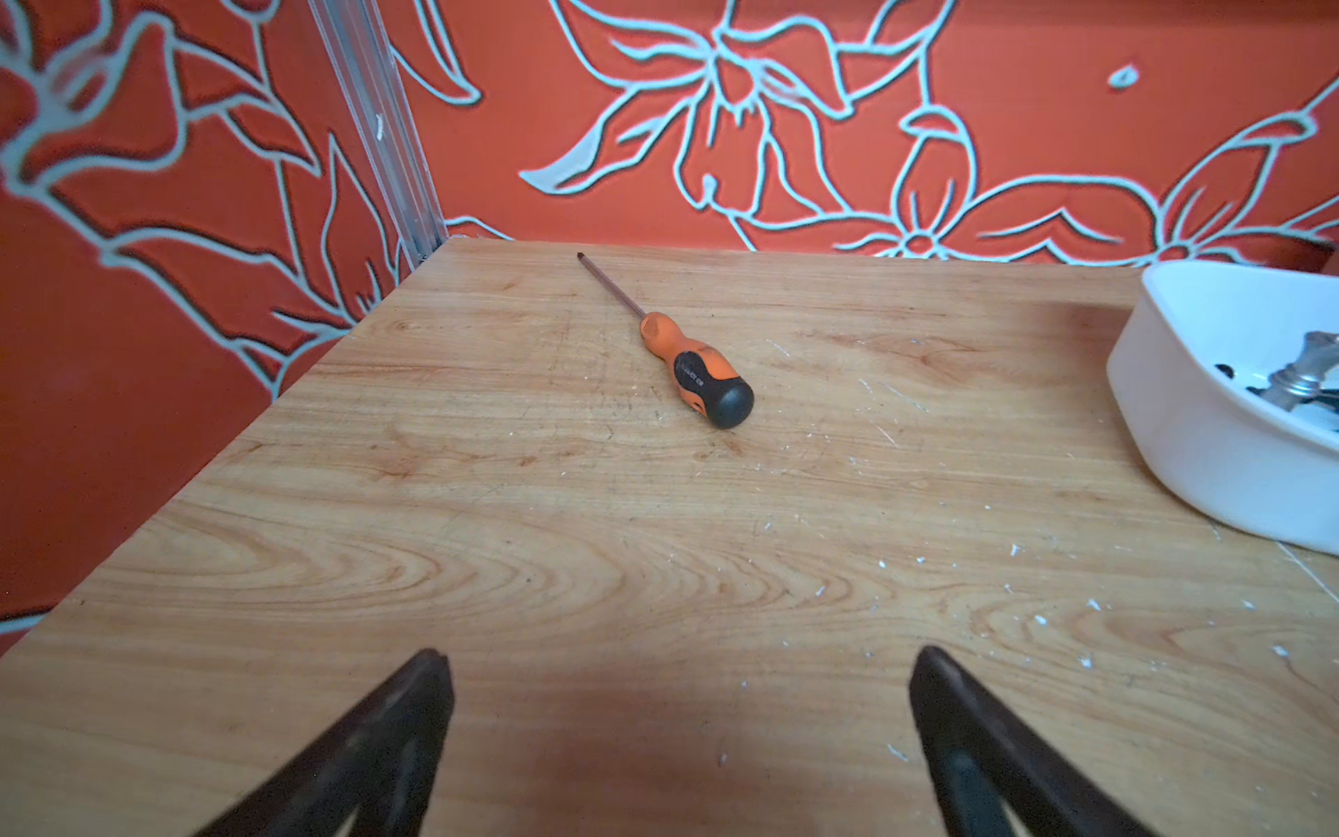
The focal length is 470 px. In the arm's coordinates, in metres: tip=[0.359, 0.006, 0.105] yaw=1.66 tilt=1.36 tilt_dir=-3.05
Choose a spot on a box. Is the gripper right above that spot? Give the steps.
Box: at (1196, 441)
Going straight down, the gripper lands at: (681, 802)
Error right in the picture ≈ 0.243 m
Error up in the picture ≈ 0.118 m
Picture right, in the arm's axes = (cos(yaw), sin(yaw)) = (cos(1.66), sin(1.66)) = (-0.089, 0.996)
Picture up, in the arm's axes = (-sin(yaw), cos(yaw)) = (-0.996, -0.089)
Move = error right × picture right + error up × picture up = 0.243 × (-0.089, 0.996) + 0.118 × (-0.996, -0.089) = (-0.139, 0.232) m
Target = tip + move = (0.359, 0.006) + (-0.139, 0.232) = (0.220, 0.238) m
Distance to move = √((-0.139)² + 0.232²) = 0.270 m
Lined up (within 0.02 m)? 0.270 ≥ 0.02, so no
